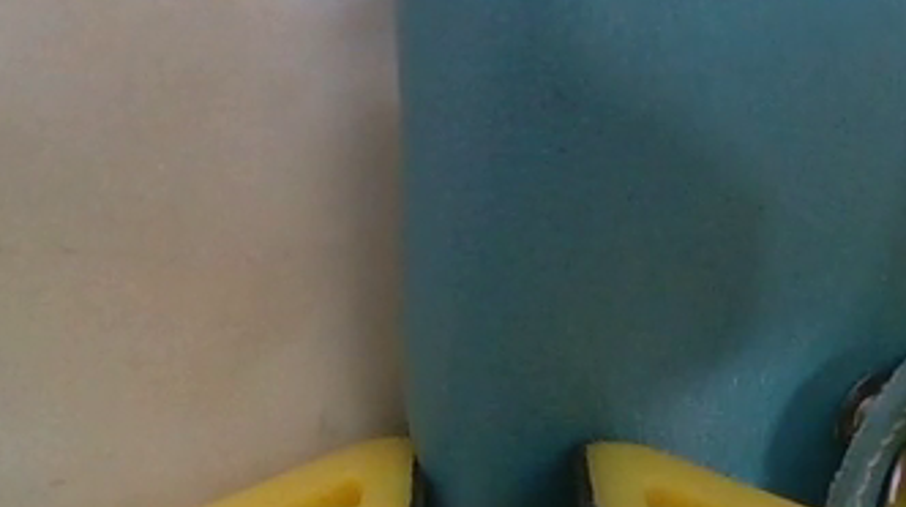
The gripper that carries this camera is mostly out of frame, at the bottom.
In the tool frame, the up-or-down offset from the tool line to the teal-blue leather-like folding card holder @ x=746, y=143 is 3.2 cm up.
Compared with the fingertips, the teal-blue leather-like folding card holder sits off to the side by 1.8 cm right.
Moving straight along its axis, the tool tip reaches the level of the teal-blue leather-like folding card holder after 0.5 cm.
